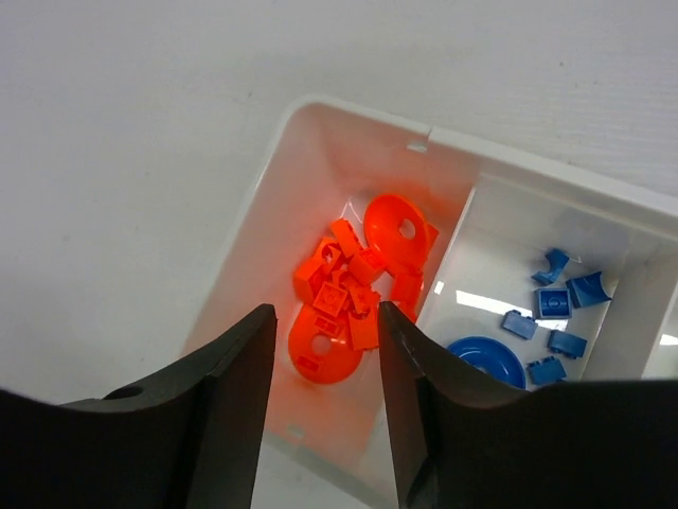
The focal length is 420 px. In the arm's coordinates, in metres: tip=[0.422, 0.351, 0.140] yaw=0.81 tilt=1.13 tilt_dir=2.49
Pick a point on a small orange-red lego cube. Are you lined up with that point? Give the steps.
Small orange-red lego cube: pixel (331, 297)
Going straight down, the gripper lands at: (368, 330)
Offset right in the picture ≈ -0.021 m
Offset up in the picture ≈ 0.019 m
Picture right, in the arm's axes = (cos(yaw), sin(yaw)) = (cos(0.81), sin(0.81)) = (0.689, 0.724)
Picture up, in the arm's axes = (-sin(yaw), cos(yaw)) = (-0.724, 0.689)
Move = offset right × picture right + offset up × picture up = -0.021 × (0.689, 0.724) + 0.019 × (-0.724, 0.689) = (-0.028, -0.002) m
Target = tip + move = (0.422, 0.351) + (-0.028, -0.002) = (0.394, 0.349) m
Length of the move = √((-0.028)² + (-0.002)²) = 0.028 m
Lined up (within 0.02 m)? 0.028 ≥ 0.02, so no
